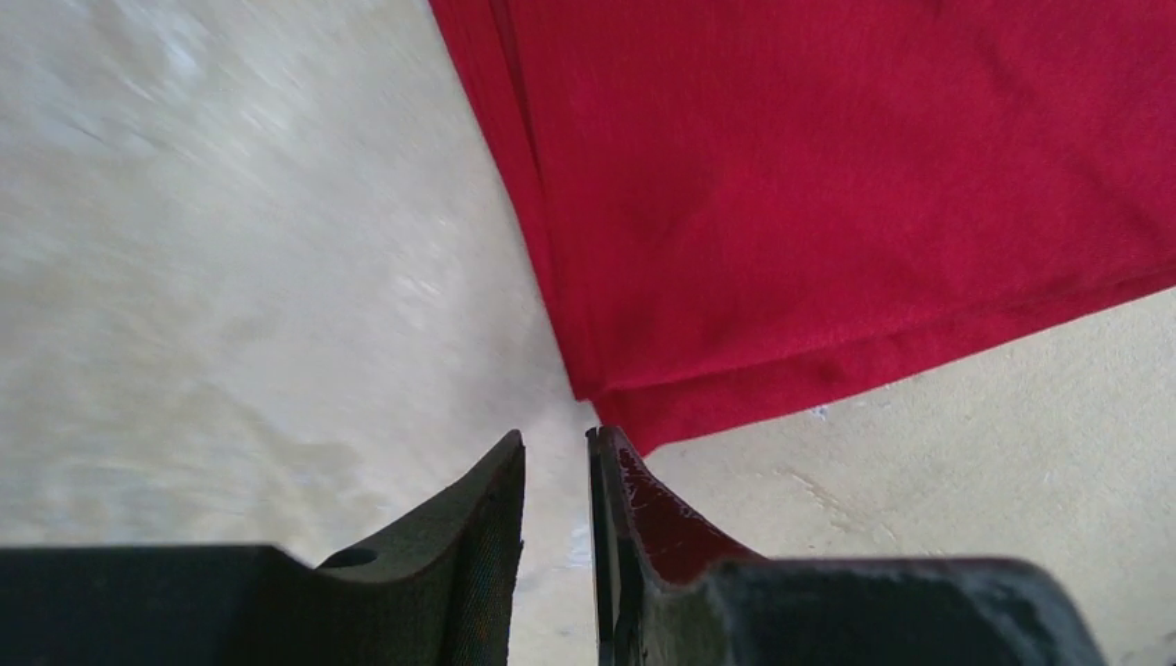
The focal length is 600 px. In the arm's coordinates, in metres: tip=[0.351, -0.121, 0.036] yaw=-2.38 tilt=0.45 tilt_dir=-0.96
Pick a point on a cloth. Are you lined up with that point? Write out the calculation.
Cloth: pixel (839, 188)
Where the gripper would land: (563, 390)
Error right in the image ≈ 0.071 m
Error up in the image ≈ 0.058 m
Image right, in the arm's axes = (cos(yaw), sin(yaw)) = (cos(-2.38), sin(-2.38)) = (-0.724, -0.690)
Image up, in the arm's axes = (-sin(yaw), cos(yaw)) = (0.690, -0.724)
Move = error right * image right + error up * image up = 0.071 * (-0.724, -0.690) + 0.058 * (0.690, -0.724) = (-0.011, -0.091) m
Target = tip + move = (0.351, -0.121) + (-0.011, -0.091) = (0.340, -0.212) m
Distance to move = sqrt((-0.011)^2 + (-0.091)^2) = 0.092 m
Lined up (within 0.02 m)? 0.092 >= 0.02, so no
